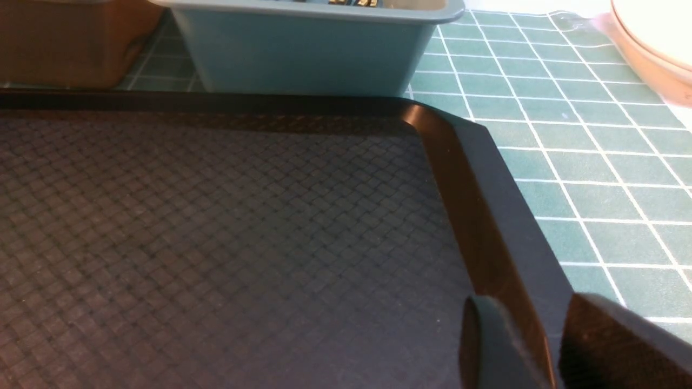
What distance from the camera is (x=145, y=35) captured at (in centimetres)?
43.6

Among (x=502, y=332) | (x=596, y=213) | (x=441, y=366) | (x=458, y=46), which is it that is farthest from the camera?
(x=458, y=46)

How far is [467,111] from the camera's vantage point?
40.8cm

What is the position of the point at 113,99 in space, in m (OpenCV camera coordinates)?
(-0.181, -0.077, 0.368)

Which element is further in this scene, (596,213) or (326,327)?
(596,213)

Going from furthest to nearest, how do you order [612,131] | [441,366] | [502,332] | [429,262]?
[612,131], [429,262], [441,366], [502,332]

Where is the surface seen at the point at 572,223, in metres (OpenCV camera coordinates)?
(0.137, 0.013, 0.311)

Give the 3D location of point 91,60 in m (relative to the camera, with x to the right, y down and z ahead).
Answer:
(-0.199, -0.107, 0.369)

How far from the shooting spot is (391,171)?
33.4cm

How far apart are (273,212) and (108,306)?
0.102 m

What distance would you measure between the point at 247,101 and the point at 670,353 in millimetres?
337

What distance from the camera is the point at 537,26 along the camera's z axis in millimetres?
562

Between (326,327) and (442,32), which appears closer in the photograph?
(326,327)

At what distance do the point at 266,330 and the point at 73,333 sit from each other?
3.43 inches

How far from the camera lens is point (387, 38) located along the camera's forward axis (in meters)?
0.346

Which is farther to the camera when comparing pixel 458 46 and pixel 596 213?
pixel 458 46

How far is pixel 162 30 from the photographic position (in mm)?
471

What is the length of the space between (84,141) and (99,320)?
160 mm

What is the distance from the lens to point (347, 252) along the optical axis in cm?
27.6

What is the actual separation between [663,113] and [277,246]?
35.7 cm

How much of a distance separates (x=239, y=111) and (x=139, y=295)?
17.3cm

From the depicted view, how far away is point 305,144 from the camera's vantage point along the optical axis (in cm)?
35.1

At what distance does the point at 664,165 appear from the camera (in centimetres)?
36.7
